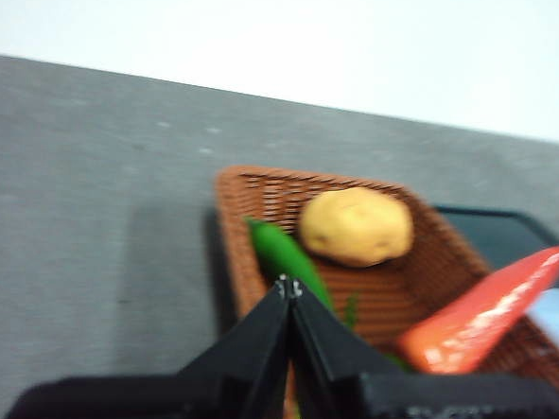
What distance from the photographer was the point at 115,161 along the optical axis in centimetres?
45.2

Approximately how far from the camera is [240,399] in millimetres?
65

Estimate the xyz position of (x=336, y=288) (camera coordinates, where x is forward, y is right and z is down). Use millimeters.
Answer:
(338, 45, 62)

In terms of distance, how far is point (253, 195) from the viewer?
0.369 meters

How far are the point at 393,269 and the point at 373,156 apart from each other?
1.039 ft

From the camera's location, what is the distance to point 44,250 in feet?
1.036

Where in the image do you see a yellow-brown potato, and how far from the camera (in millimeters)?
[356,226], 331 millimeters

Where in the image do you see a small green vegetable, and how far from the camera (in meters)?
(288, 258), 0.306 meters

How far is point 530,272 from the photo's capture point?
27.8 cm

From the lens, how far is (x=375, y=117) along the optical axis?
33.79 inches

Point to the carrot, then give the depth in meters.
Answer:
(481, 311), 0.256 meters

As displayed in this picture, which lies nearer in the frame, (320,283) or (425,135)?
(320,283)

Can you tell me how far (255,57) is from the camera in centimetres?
74.4

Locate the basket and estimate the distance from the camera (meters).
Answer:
[265, 191], 0.374 meters

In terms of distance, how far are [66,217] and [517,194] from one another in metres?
0.629

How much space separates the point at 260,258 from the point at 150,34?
513mm

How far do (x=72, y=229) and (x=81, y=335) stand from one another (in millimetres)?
109

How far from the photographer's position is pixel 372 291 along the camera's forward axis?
347 millimetres

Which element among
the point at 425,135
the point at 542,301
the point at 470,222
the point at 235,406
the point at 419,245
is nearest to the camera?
the point at 235,406

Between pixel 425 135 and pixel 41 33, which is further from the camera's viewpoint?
pixel 425 135

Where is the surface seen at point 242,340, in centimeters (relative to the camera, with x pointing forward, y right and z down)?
(9.2, -0.8, 2.8)
